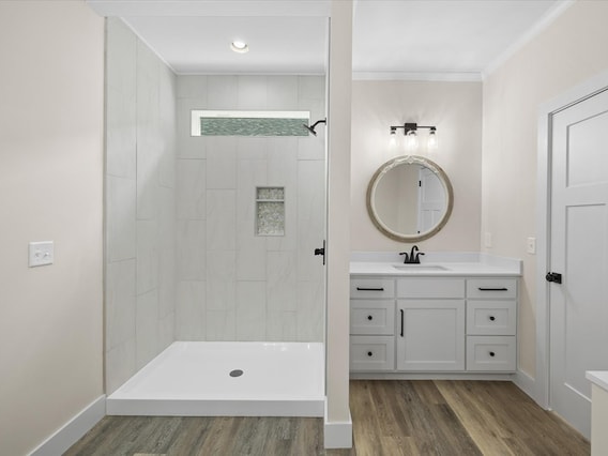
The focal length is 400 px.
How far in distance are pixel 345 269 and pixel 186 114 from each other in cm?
226

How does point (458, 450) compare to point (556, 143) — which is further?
point (556, 143)

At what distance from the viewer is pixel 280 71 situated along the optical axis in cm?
347

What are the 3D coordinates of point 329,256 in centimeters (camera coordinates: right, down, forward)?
(14, 15, 214)

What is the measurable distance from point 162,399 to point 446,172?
288 cm

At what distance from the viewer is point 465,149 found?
3.56 metres

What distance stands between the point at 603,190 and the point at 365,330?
5.76 feet

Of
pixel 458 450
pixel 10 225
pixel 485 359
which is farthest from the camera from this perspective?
pixel 485 359

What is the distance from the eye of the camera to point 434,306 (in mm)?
2978

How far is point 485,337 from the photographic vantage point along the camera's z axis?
2951 millimetres

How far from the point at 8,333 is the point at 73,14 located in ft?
5.32

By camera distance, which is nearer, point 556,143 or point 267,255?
point 556,143

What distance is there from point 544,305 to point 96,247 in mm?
2838

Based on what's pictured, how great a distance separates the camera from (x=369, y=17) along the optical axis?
269 cm

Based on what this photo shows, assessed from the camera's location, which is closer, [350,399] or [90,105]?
[90,105]

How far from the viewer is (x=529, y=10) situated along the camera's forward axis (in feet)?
8.21

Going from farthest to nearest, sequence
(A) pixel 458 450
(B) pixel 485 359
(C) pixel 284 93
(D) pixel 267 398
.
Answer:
(C) pixel 284 93, (B) pixel 485 359, (D) pixel 267 398, (A) pixel 458 450

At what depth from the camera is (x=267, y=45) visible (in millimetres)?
2969

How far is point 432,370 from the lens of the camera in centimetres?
299

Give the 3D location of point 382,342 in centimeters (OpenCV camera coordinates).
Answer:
(60, 86, 299)

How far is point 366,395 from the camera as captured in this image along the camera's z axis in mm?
2775

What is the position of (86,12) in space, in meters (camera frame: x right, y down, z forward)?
(-1.21, -1.20, 2.25)

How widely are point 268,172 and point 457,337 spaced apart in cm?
206
